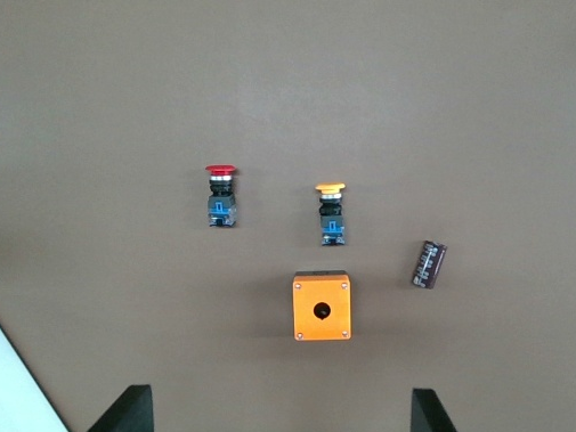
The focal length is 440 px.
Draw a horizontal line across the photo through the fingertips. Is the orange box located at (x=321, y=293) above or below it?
above
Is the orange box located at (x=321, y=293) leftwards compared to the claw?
no
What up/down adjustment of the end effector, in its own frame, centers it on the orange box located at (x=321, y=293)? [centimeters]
down by 5.4
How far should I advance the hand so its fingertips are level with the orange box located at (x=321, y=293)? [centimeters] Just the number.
38.9
